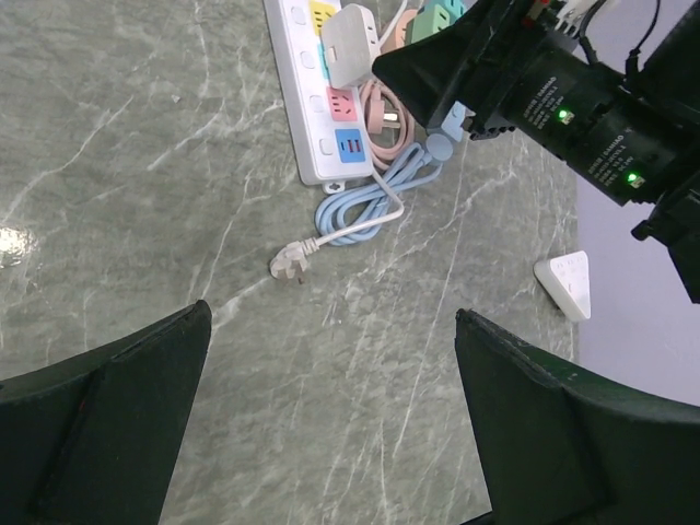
true distance the spot at pixel (289,66) to the spot at pixel (387,455) ... 421 mm.
nearest pick (the spot at pixel (301,368), the spot at pixel (105,243)) ... The spot at pixel (105,243).
measured distance the spot at pixel (368,164) to the spot at pixel (334,206) ... 59 mm.
deeper of the spot at pixel (387,455) and the spot at pixel (675,318) ... The spot at pixel (675,318).
point-to-point distance the spot at pixel (105,243)–the spot at pixel (675,318) ... 853 mm.
